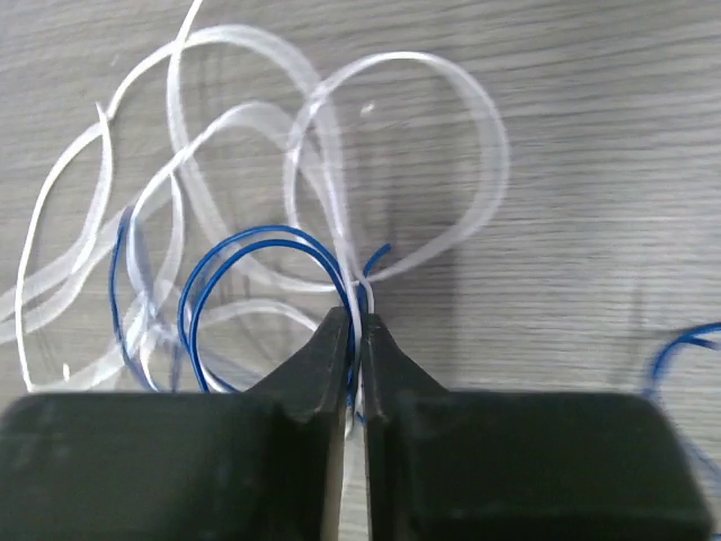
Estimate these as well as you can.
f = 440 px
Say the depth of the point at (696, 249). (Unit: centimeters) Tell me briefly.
From the lens, the point at (696, 249) is about 12.5 centimetres away.

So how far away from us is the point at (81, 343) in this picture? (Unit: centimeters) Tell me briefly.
In camera coordinates, the point at (81, 343) has a depth of 18.8 centimetres.

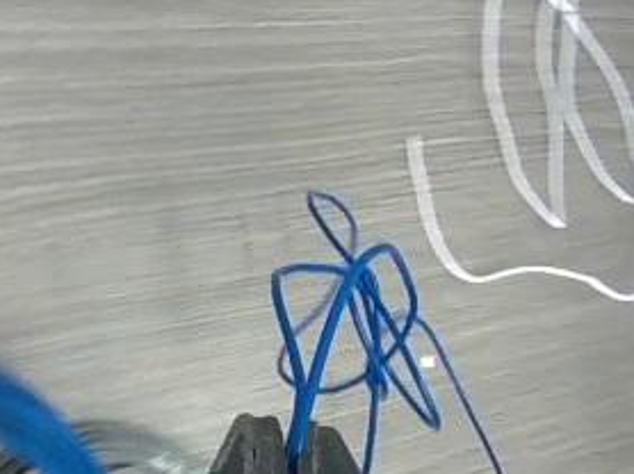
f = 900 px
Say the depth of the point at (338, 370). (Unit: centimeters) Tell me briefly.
From the lens, the point at (338, 370) is about 35.2 centimetres away.

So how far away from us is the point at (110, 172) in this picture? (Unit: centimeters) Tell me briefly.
In camera coordinates, the point at (110, 172) has a depth of 31.6 centimetres.

